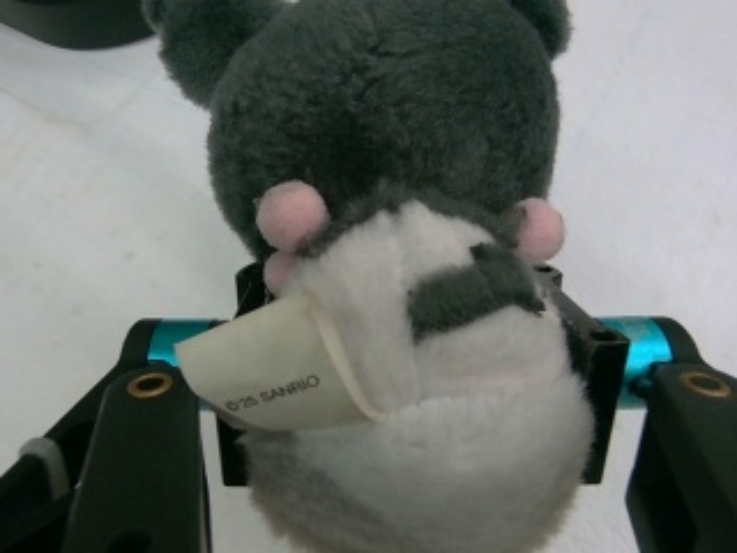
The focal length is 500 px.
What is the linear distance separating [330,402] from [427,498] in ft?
0.06

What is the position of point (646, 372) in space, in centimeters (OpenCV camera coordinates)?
(4.6, 1.6, 8.5)

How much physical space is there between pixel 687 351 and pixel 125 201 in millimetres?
222

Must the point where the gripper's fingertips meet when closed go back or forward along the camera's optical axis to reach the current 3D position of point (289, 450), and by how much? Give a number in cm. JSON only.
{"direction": "back", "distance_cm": 4.2}

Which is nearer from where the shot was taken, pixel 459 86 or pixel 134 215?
pixel 459 86

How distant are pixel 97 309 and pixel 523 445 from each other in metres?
0.20

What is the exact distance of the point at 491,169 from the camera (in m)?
0.07

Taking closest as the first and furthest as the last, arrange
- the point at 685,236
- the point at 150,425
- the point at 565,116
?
the point at 150,425 < the point at 685,236 < the point at 565,116

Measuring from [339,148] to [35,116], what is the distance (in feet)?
0.82

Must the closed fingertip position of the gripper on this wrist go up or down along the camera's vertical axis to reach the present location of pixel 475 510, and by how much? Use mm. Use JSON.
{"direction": "down", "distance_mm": 23}

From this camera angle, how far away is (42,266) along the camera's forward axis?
21.8cm

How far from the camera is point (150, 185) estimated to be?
228mm

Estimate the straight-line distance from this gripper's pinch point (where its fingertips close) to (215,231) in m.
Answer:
0.13

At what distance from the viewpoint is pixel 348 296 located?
6.5 centimetres

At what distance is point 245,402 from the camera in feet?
0.23

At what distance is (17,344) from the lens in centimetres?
20.7

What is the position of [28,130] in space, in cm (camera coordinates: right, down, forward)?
(-17.2, -7.4, 24.2)

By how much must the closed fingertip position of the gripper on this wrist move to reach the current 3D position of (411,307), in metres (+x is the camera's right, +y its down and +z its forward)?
(0.003, -0.002, -0.049)

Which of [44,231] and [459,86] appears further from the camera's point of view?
[44,231]

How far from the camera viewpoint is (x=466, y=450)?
0.06 m

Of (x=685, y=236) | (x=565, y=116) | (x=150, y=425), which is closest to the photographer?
(x=150, y=425)

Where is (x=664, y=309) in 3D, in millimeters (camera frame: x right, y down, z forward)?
(114, 13, 199)

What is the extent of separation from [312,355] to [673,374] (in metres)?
0.05

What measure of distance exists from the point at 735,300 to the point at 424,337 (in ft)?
0.62

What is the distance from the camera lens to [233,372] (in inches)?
2.74

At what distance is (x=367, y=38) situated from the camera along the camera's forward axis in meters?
0.07

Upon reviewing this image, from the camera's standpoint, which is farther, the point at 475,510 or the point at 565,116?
the point at 565,116
